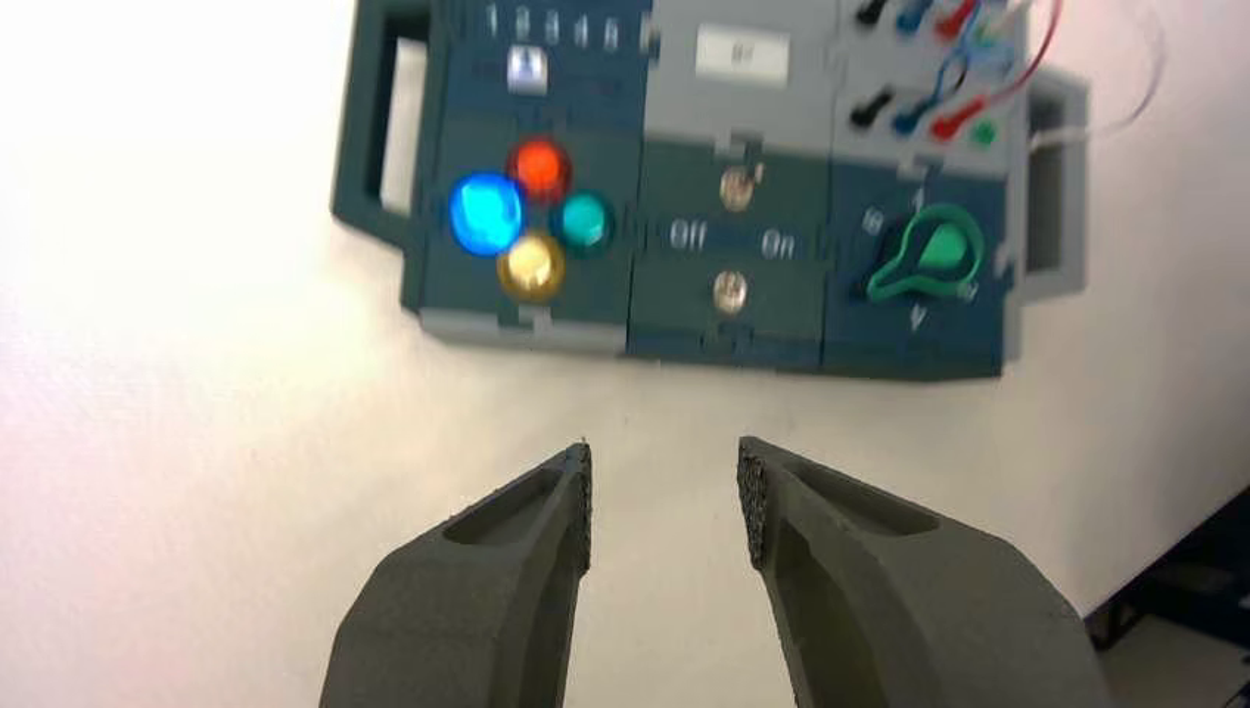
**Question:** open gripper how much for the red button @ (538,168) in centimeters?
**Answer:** 2.7 cm

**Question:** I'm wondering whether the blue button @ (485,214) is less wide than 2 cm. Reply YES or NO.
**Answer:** NO

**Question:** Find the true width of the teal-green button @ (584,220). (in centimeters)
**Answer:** Around 2.4 cm, I'd say.

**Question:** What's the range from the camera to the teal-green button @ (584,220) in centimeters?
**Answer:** Approximately 30.7 cm.

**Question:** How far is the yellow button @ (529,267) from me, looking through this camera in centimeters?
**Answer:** Close to 30.3 cm.

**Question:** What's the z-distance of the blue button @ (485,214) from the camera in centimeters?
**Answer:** Estimated at 30.3 cm.

